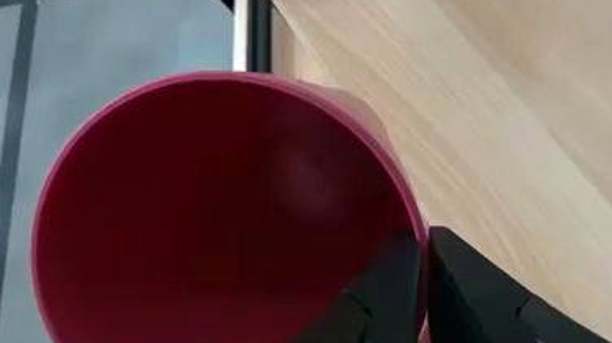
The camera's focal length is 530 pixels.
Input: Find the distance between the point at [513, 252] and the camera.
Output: Approximately 29.1 centimeters.
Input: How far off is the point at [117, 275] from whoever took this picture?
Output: Approximately 12.7 centimeters.
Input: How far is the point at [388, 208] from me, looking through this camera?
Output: Approximately 14.5 centimeters.
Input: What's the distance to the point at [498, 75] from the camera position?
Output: Approximately 31.6 centimeters.
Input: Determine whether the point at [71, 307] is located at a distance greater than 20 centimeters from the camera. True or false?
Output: False.
